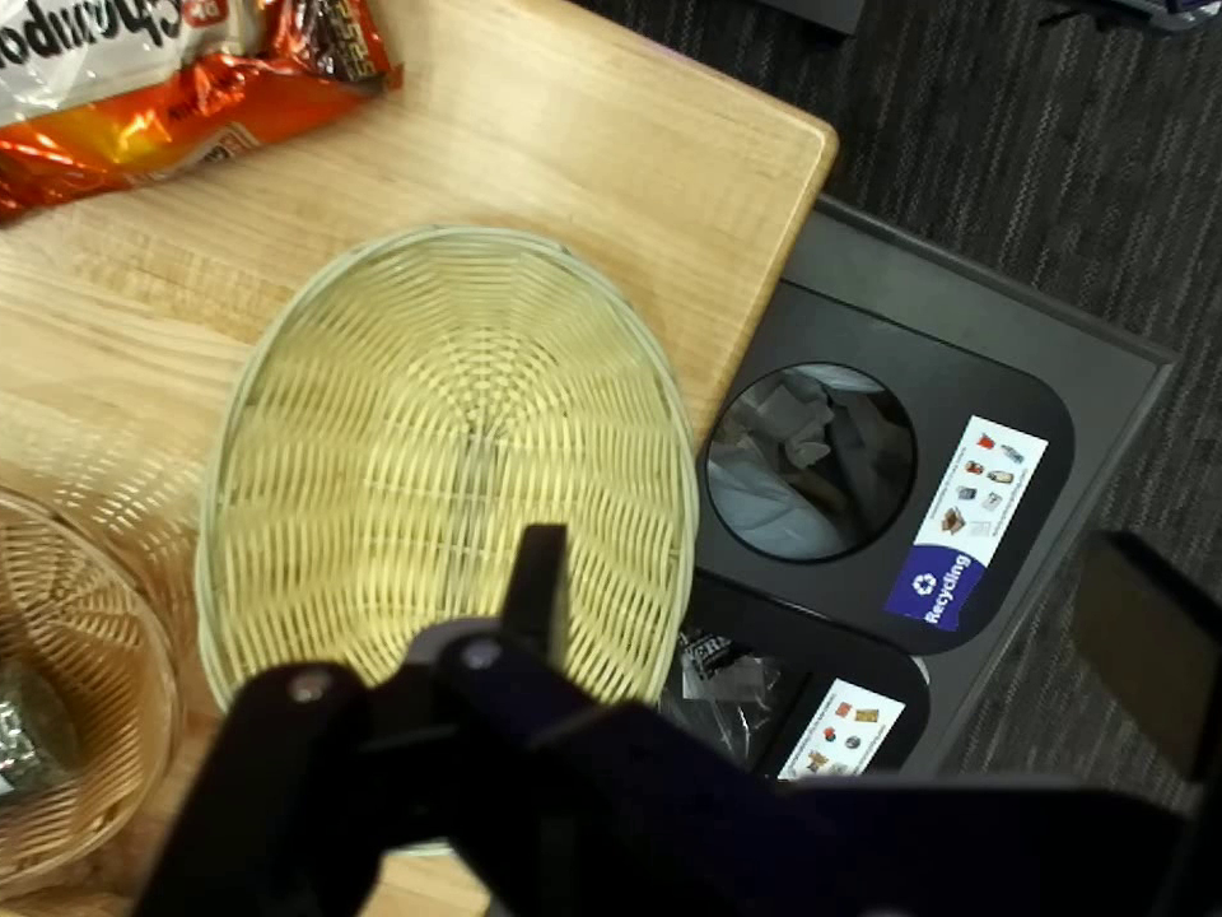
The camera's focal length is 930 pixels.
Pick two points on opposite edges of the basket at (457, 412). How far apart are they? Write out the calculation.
True size ≈ 15.9 cm
Edges: (210, 467), (693, 462)
Apparent size = √((693 - 210)² + (467 - 462)²) = 483 px
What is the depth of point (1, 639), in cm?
37.5
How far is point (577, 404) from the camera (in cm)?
35.4
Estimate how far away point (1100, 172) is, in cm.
127.2
